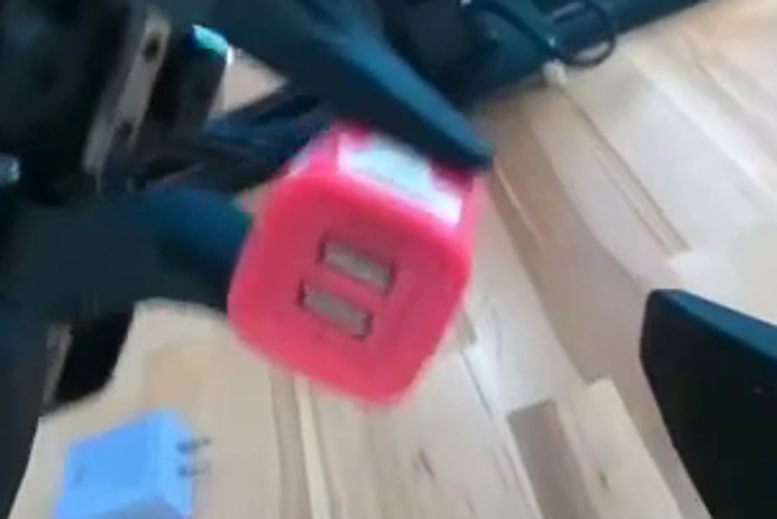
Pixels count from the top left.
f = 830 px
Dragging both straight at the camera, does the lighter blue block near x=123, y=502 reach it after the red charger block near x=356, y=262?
Yes
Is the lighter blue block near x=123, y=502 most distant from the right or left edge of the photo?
Right
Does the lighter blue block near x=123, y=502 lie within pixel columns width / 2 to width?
No
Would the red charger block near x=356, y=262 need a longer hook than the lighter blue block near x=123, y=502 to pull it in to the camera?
No
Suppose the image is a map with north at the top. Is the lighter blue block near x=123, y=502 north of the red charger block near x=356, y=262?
No
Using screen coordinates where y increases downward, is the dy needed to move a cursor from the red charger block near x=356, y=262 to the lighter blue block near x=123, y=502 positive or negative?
Positive
